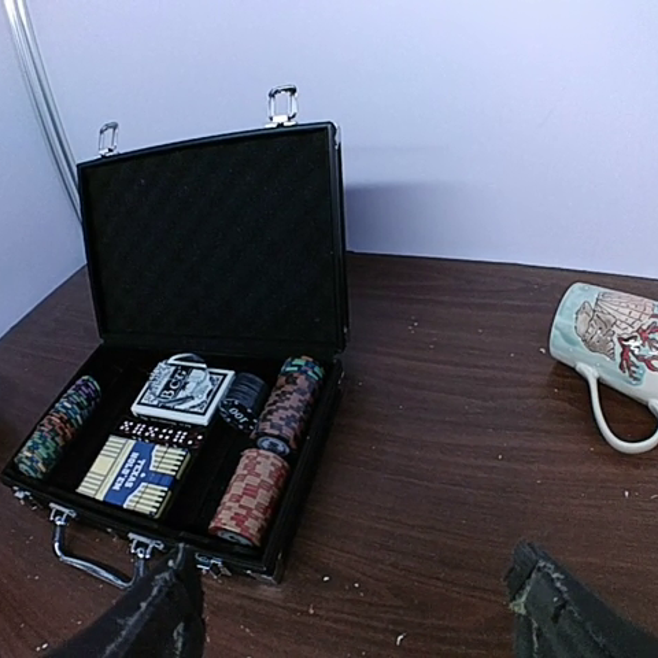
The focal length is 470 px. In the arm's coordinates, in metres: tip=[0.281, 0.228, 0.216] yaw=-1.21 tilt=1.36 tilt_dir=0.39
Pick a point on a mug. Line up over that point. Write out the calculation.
Mug: pixel (636, 350)
Spot straight below the gripper: below the picture
Offset right in the picture ~ 0.206 m
Offset up in the picture ~ 0.202 m
Picture right, in the arm's axes = (cos(yaw), sin(yaw)) = (cos(-1.21), sin(-1.21)) = (0.353, -0.936)
Picture up, in the arm's axes = (-sin(yaw), cos(yaw)) = (0.936, 0.353)
Move = offset right * picture right + offset up * picture up = 0.206 * (0.353, -0.936) + 0.202 * (0.936, 0.353) = (0.262, -0.122) m
New position = tip + move = (0.281, 0.228) + (0.262, -0.122) = (0.543, 0.106) m
Length of the move = sqrt(0.262**2 + (-0.122)**2) = 0.289 m
Already lined up (within 0.02 m)? 0.289 >= 0.02, so no
